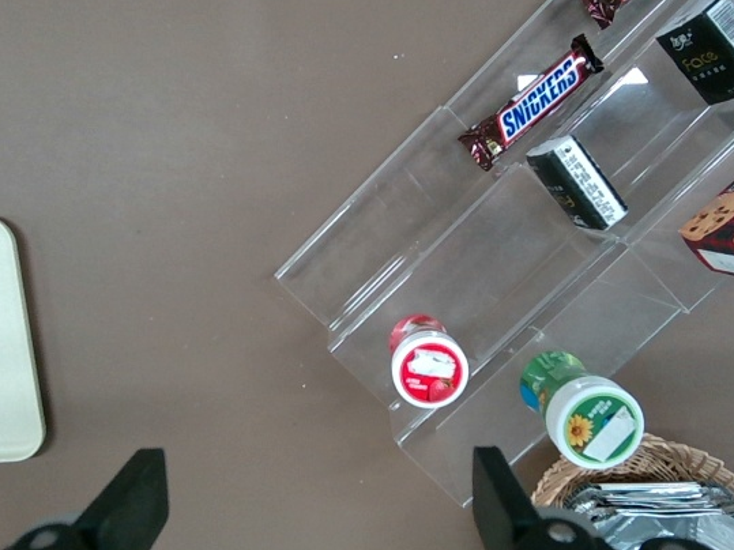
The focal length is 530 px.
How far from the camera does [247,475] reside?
0.571m

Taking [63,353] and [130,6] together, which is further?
[63,353]

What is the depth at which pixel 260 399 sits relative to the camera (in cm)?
56.0

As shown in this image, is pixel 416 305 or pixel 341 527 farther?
pixel 341 527

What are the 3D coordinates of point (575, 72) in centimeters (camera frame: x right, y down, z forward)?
(18.7, -18.2, 47.1)

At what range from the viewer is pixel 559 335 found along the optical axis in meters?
0.399

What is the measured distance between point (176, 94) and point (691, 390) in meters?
0.617

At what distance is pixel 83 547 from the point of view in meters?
0.093

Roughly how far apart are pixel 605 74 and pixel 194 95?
0.399 metres

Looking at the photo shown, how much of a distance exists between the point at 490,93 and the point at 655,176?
0.568ft

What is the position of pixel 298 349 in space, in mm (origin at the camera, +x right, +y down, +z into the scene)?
(-72, 78, 553)

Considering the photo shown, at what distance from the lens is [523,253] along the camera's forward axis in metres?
0.534

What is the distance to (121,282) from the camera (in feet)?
1.777

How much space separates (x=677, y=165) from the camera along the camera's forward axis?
1.560ft

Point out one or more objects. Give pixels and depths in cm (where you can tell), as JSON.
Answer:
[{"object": "green gum", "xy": [584, 411], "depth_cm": 31.9}, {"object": "red bottle", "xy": [429, 360], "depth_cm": 37.7}, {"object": "clear stepped shelf", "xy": [486, 285]}]

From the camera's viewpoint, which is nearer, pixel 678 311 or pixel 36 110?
pixel 678 311

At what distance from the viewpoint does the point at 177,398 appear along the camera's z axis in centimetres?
55.9

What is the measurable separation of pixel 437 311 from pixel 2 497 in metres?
0.526
